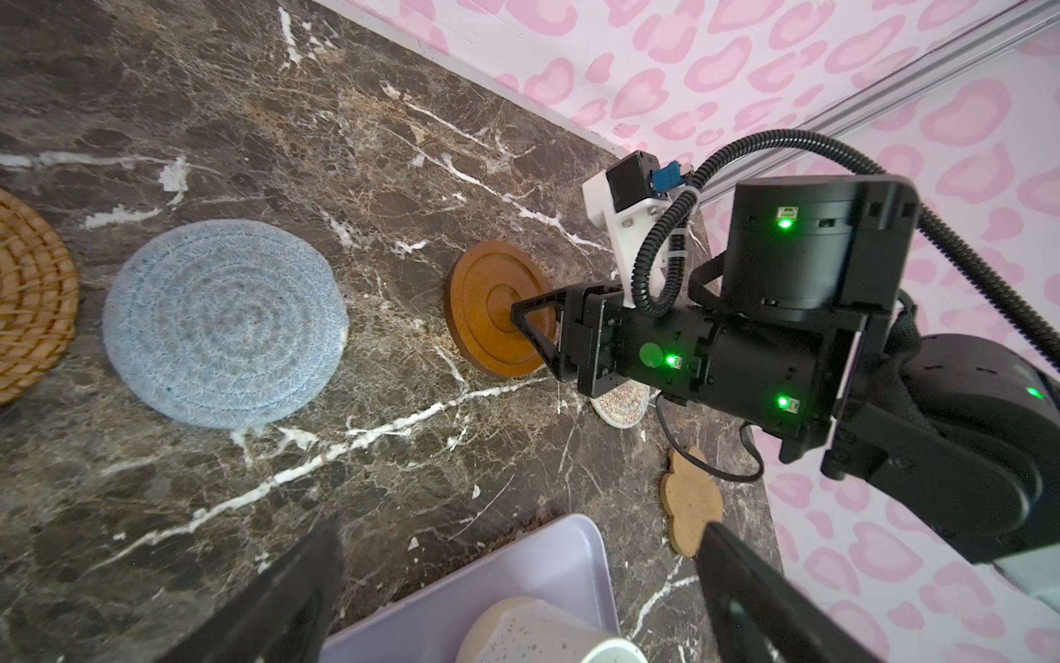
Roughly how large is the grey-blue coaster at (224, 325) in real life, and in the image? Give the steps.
Actual size ≈ 10.6 cm
Edge pixels: (206, 427), (244, 220)
Size in the image = sqrt((244 - 206)^2 + (427 - 220)^2) = 210 px
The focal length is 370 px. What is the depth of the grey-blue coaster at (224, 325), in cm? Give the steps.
Depth = focal length * actual size / size in the image = 370 * 10.6 / 210 = 18.7 cm
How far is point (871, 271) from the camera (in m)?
0.154
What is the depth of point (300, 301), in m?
0.220
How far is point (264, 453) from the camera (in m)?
0.198
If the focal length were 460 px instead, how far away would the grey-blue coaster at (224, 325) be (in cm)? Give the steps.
Depth = focal length * actual size / size in the image = 460 * 10.6 / 210 = 23.2 cm
